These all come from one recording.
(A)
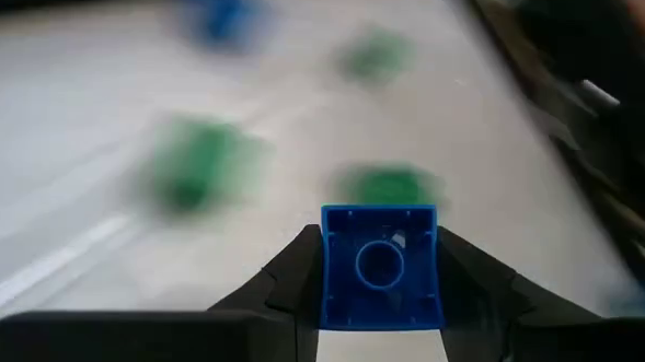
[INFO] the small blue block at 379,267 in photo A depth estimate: 9cm
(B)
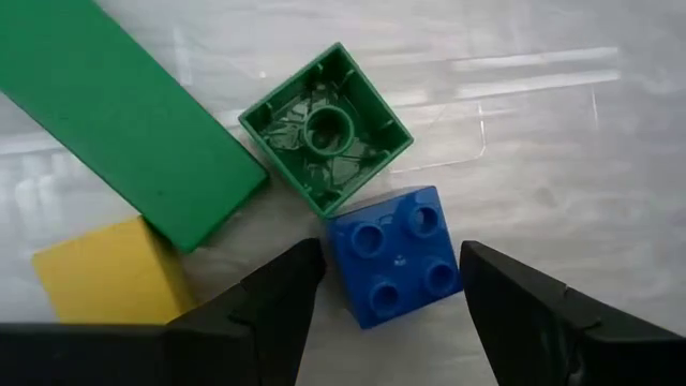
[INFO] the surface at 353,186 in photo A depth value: 23cm
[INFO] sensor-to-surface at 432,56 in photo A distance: 38cm
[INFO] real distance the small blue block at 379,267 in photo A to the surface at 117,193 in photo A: 11cm
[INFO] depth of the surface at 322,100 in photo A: 24cm
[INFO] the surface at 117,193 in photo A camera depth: 15cm
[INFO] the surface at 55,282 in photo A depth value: 12cm
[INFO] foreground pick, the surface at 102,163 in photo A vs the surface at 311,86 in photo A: the surface at 102,163 in photo A
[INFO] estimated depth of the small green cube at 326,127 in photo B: 10cm
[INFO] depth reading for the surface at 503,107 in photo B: 12cm
